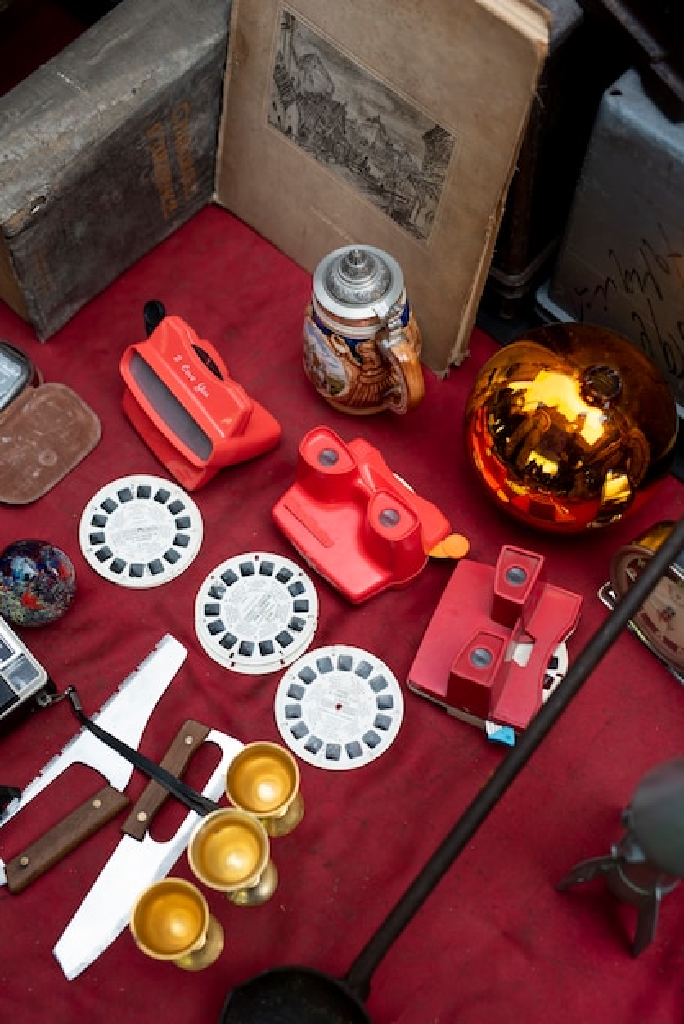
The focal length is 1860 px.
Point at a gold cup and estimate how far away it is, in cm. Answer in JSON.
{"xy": [175, 925], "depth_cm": 123.0}
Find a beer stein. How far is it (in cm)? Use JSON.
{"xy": [362, 334], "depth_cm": 138.4}
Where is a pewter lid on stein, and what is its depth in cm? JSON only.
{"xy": [359, 282], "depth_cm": 137.1}
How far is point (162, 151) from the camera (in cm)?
148.9
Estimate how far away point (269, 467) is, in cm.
146.7
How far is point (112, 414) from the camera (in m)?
1.485
